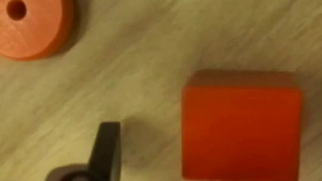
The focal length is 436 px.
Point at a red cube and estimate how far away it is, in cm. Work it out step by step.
Position in the image: (241, 134)
Endpoints: (181, 124), (300, 129)
Size in the image = √((300 - 181)² + (129 - 124)²) = 119 px
Real size ≈ 3.3 cm
Distance from the camera = focal length · real size / size in the image = 436 · 3.3 / 119 = 12.1 cm
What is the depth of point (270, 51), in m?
0.148
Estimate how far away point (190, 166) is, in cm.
12.7
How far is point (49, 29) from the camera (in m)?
0.151
